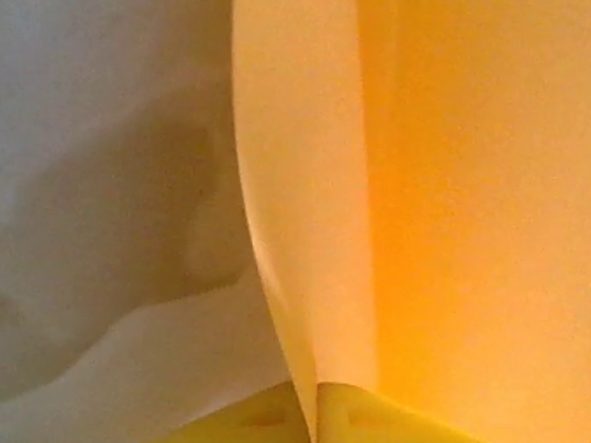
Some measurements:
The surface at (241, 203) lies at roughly 0.09 m from the camera.
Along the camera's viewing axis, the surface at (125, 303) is 0.08 m out.
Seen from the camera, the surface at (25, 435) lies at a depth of 0.08 m.
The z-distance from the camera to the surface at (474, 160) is 0.10 m.
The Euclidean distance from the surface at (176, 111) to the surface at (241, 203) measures 0.02 m.
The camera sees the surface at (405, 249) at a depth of 0.11 m.
